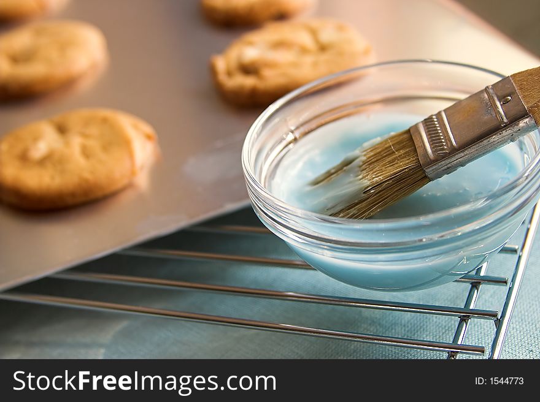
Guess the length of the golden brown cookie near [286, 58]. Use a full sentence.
The physical length of the golden brown cookie near [286, 58] comes to roughly 7.6cm.
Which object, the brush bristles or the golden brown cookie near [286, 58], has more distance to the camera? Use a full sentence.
Of the brush bristles and the golden brown cookie near [286, 58], the camera is farther from the golden brown cookie.
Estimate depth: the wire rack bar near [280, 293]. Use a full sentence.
Along the camera's viewing axis, the wire rack bar near [280, 293] is 34.6cm out.
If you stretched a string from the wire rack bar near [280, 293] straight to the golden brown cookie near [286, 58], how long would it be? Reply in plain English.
Straight-line distance, the wire rack bar near [280, 293] to the golden brown cookie near [286, 58]: 17.2cm.
